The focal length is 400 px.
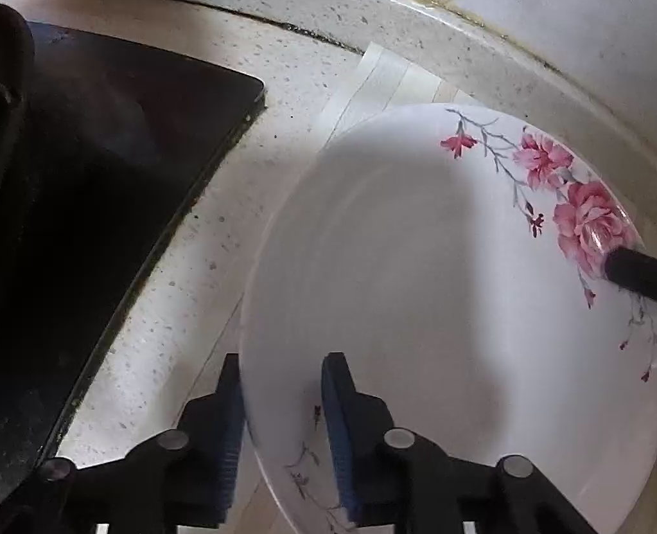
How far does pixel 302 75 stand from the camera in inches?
8.22

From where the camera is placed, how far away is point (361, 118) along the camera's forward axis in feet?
0.670

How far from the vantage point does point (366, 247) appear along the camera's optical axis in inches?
6.78

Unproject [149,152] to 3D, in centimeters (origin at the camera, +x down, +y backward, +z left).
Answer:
(-5.7, -17.4, 8.7)

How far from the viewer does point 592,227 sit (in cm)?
18.1

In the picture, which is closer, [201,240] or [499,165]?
[201,240]

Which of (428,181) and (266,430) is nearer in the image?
(266,430)

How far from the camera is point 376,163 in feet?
0.556

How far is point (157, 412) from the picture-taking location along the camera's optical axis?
138 millimetres

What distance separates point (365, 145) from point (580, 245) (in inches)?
5.18

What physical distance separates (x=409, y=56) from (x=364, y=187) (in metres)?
0.116

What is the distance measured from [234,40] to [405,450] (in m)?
0.237

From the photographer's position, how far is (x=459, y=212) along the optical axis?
0.641 feet

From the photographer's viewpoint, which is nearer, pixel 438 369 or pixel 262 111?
pixel 438 369

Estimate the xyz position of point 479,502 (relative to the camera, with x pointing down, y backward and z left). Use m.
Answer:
(0.049, -0.068, -0.033)

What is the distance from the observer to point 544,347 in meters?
0.180

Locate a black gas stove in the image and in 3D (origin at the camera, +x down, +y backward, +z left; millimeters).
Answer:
[100,211], at (-26, -159, 105)

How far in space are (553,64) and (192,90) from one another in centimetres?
21.8
